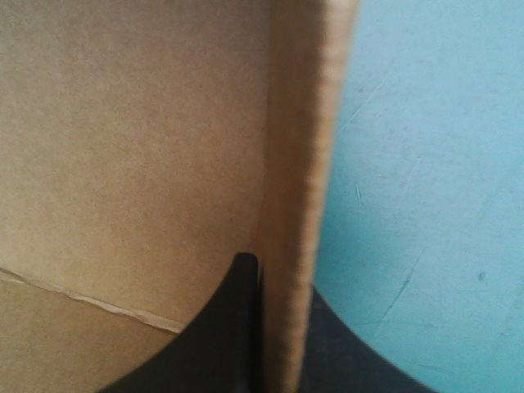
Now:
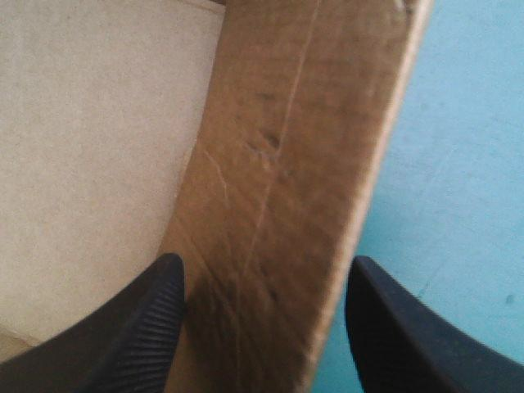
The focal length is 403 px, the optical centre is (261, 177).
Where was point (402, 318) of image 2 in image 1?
on the gripper
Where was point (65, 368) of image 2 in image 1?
on the gripper
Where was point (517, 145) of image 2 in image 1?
[468, 152]
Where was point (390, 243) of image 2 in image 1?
[378, 239]
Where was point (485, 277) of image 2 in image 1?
[459, 259]
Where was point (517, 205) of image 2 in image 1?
[476, 199]
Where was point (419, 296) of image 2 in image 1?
[407, 280]
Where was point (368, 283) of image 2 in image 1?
on the gripper
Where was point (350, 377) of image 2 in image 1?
hidden
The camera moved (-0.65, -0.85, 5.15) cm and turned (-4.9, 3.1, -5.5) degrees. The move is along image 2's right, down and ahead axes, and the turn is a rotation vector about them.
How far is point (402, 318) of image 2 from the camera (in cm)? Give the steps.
Match in image 1: it moves with the camera, so can't triangulate
Depth ~ 8.5 cm
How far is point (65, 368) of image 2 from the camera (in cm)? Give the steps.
Match in image 1: it moves with the camera, so can't triangulate
Depth ~ 6.4 cm
